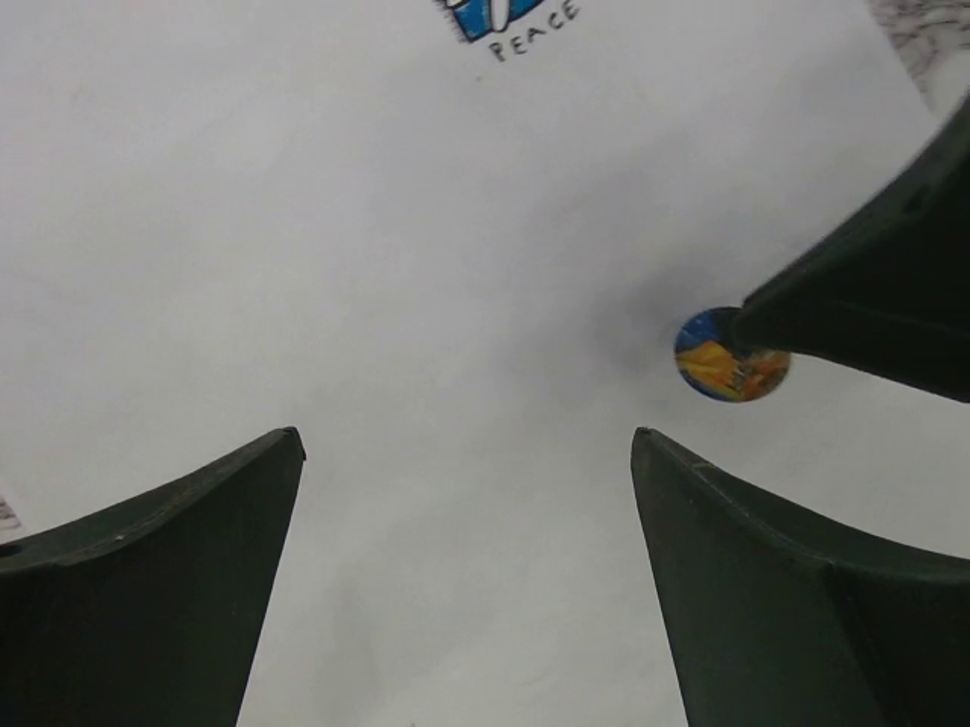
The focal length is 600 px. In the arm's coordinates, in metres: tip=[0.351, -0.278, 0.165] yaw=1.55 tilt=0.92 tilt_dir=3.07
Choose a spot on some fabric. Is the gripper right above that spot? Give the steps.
Fabric: pixel (355, 223)
Where the gripper would land: (460, 422)
Offset right in the image ≈ -0.051 m
Offset up in the image ≈ 0.097 m
Image right, in the arm's axes = (cos(yaw), sin(yaw)) = (cos(1.55), sin(1.55)) = (0.021, 1.000)
Image up, in the arm's axes = (-sin(yaw), cos(yaw)) = (-1.000, 0.021)
Move = offset right × image right + offset up × image up = -0.051 × (0.021, 1.000) + 0.097 × (-1.000, 0.021) = (-0.098, -0.049) m
New position = tip + move = (0.351, -0.278) + (-0.098, -0.049) = (0.253, -0.327) m
Length of the move = √((-0.098)² + (-0.049)²) = 0.110 m
Lined up (within 0.02 m)? 0.110 ≥ 0.02, so no
